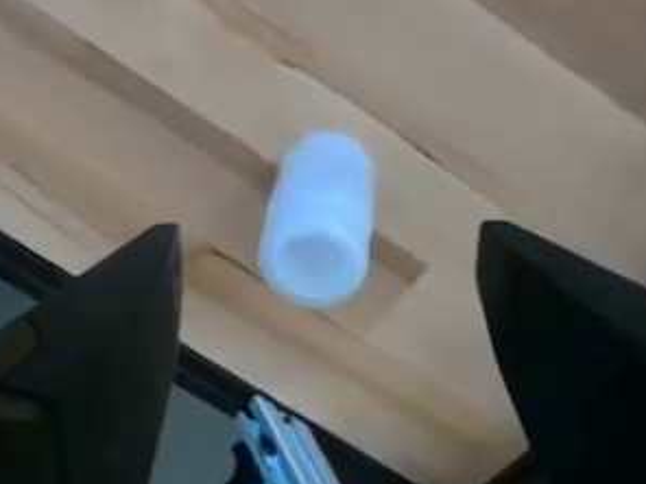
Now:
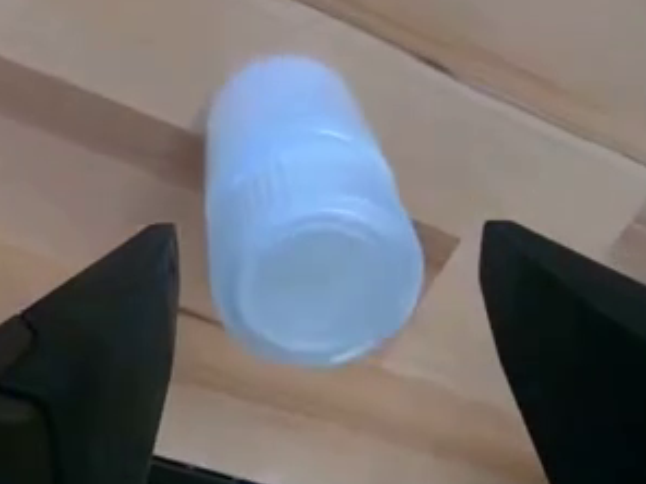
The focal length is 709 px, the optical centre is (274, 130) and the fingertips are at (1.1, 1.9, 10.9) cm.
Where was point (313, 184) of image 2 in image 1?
[320, 209]
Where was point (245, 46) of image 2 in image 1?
[314, 120]
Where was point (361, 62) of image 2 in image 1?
[379, 143]
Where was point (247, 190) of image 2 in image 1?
[290, 205]
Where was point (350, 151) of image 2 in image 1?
[346, 196]
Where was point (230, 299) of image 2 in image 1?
[268, 264]
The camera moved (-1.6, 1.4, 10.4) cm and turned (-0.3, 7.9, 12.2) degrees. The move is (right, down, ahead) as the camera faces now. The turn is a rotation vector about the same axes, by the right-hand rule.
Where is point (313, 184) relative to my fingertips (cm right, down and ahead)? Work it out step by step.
Same point in image 1: (320, 209)
Lens distortion: small
With the camera's turn undone = (320, 209) rotated by (0.3, -7.9, -12.2) degrees = (238, 204)
Disparity in x = 238 - 313 = -75 px
Pixels from centre = 238 - 274 = -36 px
Depth = (focal length × move right - pixels from centre × move ahead) / disparity = (709 × (-1.6) - (-36) × 10.4) / (-75) = (-1134.4 - (-374.4)) / (-75) = -760 / (-75) = 10.1 cm
Right of the camera = (x - centre x) × depth / focal length = (313 - 274) × 10.1 / 709 = 0.6 cm
Down from the camera = (y - centre y) × depth / focal length = (184 - 130) × 10.1 / 709 = 0.8 cm
Offset = (right, down, depth) - fingertips = (0.6, 0.8, 10.1) - (1.1, 1.9, 10.9) = (-0.5, -1.1, -0.8) cm
If I closed now, would that point be between the fingertips? maybe
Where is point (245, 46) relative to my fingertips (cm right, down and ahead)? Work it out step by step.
Same point in image 1: (314, 120)
Lens distortion: small
With the camera's turn undone = (314, 120) rotated by (0.3, -7.9, -12.2) degrees = (213, 118)
Disparity in y = 118 - 46 = 72 px
Pixels from centre = 118 - 130 = -12 px
Depth = (focal length × move down - pixels from centre × move ahead) / disparity = (709 × 1.4 - (-12) × 10.4) / 72 = (992.6 - (-124.8)) / 72 = 1117.4 / 72 = 15.5 cm
Right of the camera = (x - centre x) × depth / focal length = (245 - 274) × 15.5 / 709 = -0.6 cm
Down from the camera = (y - centre y) × depth / focal length = (46 - 130) × 15.5 / 709 = -1.8 cm
Offset = (right, down, depth) - fingertips = (-0.6, -1.8, 15.5) - (1.1, 1.9, 10.9) = (-1.7, -3.7, 4.6) cm
If I closed now, would that point be between the fingertips? no
